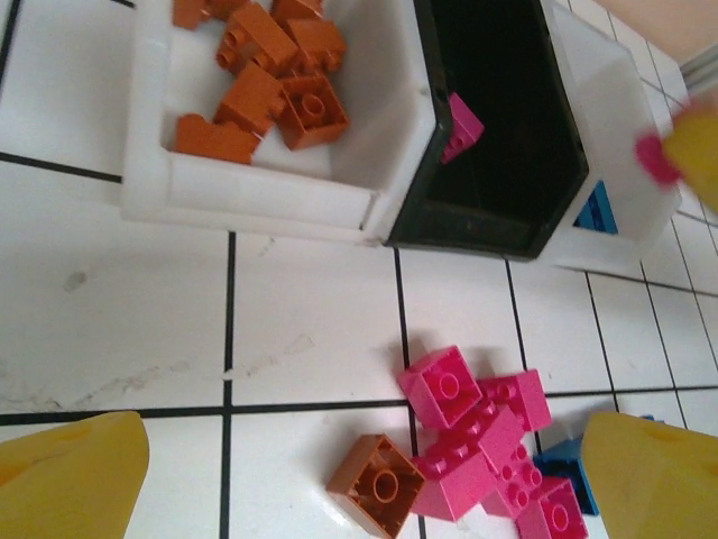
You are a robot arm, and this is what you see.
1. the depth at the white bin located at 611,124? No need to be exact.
359 mm.
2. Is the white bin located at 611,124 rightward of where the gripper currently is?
Yes.
